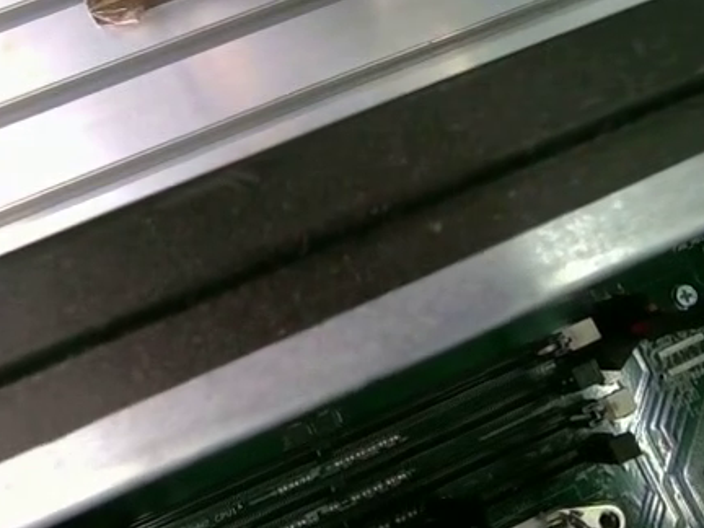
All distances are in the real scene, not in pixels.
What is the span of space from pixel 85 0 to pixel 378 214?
0.244 metres

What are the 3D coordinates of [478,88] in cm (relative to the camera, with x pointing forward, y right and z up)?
(4.8, 1.0, 1.3)

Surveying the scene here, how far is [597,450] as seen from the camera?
0.583 ft

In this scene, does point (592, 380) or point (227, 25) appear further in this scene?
point (227, 25)

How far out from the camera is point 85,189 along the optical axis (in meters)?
0.239

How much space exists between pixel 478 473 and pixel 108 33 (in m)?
0.209

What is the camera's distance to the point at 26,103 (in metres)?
0.245

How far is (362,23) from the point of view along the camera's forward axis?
0.820 ft

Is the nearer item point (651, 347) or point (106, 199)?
point (651, 347)

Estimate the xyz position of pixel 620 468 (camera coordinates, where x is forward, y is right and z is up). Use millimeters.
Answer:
(184, 77, -59)

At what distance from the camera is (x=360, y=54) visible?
0.247 metres

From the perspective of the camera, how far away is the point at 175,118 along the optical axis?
0.798ft

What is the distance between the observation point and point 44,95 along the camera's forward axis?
246 millimetres

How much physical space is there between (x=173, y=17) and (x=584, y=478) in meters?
0.219

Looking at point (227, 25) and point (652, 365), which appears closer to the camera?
point (652, 365)

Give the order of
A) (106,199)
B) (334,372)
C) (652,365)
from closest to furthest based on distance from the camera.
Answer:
(334,372)
(652,365)
(106,199)

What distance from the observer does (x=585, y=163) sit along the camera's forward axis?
0.048 metres

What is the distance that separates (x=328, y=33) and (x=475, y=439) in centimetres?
16.1

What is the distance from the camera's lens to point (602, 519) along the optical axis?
0.181 meters

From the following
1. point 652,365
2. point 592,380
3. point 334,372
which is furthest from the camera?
point 652,365

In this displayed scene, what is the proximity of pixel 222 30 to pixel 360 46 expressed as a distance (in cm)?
5.4

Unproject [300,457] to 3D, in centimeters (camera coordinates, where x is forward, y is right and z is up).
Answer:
(18.6, -1.4, -5.5)

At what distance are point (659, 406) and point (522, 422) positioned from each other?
42 mm
